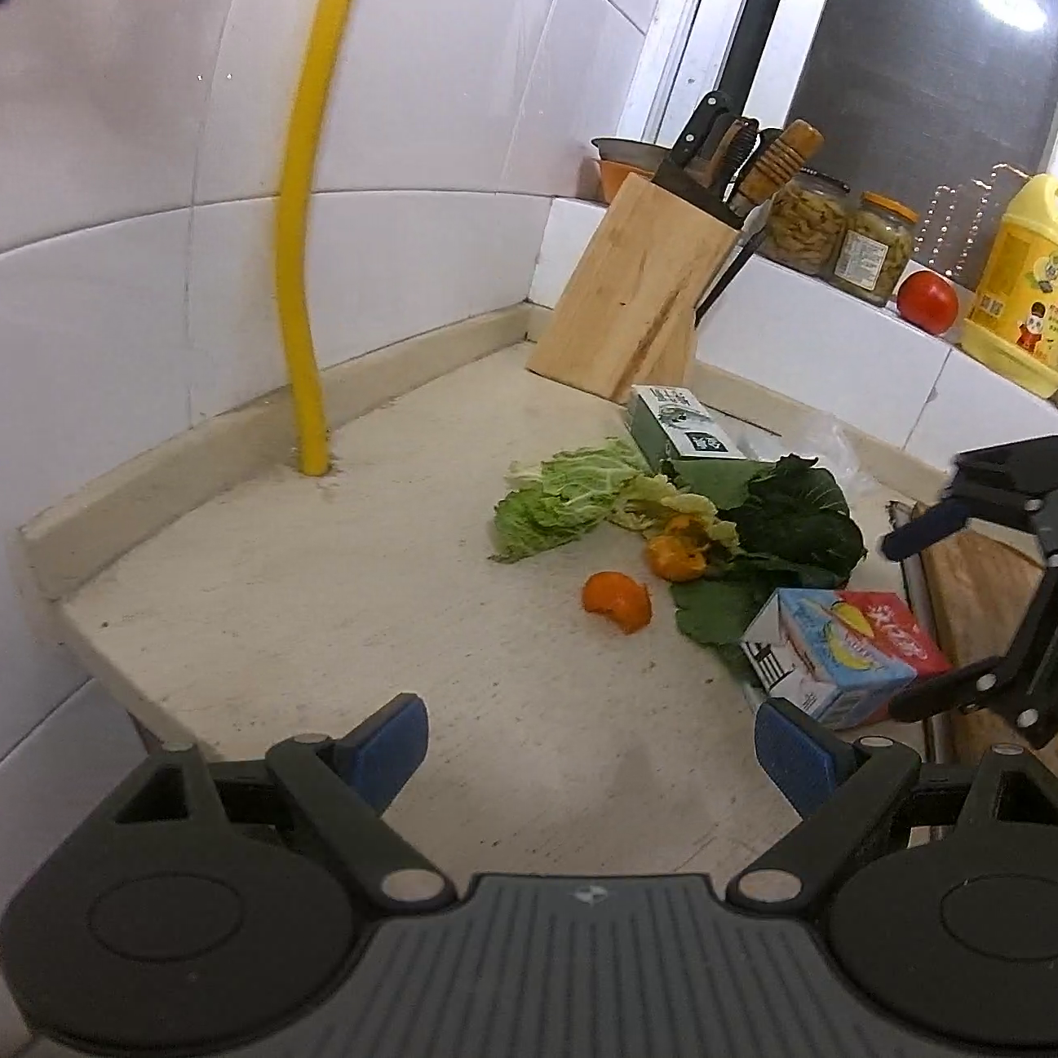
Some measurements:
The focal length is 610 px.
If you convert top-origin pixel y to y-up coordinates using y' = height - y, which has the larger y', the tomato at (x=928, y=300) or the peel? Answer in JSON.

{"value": "the tomato"}

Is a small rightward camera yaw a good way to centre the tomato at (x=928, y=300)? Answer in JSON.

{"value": "yes"}

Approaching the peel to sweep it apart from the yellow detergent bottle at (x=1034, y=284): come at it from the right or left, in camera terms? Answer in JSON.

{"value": "right"}

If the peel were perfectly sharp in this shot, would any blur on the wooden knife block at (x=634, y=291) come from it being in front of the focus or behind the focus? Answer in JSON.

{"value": "behind the focus"}

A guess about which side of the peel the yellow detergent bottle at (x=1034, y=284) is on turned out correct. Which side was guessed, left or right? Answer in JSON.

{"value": "right"}

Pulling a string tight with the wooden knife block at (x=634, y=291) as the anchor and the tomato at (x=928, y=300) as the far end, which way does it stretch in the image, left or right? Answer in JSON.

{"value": "right"}

